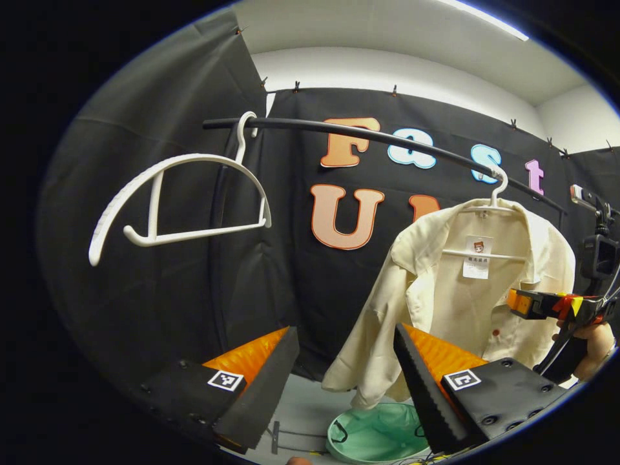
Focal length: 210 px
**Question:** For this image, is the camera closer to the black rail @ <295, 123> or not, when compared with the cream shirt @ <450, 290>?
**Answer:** yes

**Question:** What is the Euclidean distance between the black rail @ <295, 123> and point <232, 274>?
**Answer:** 28.6 inches

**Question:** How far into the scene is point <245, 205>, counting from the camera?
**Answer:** I'd estimate 34.0 inches.

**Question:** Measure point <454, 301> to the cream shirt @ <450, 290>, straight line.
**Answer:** That's roughly 1.0 inches.

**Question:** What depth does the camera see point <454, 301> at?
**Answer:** 11.6 inches from the camera.

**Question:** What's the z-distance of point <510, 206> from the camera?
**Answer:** The depth is 8.8 inches.

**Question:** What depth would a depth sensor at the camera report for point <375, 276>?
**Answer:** Around 34.1 inches.

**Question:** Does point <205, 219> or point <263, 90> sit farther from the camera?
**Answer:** Point <263, 90> is further.

